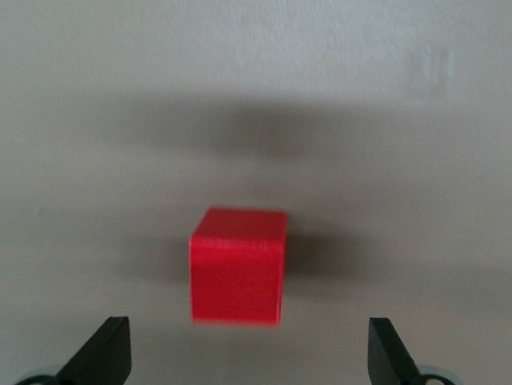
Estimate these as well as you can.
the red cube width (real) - 5.0 centimeters
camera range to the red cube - 21.1 centimeters
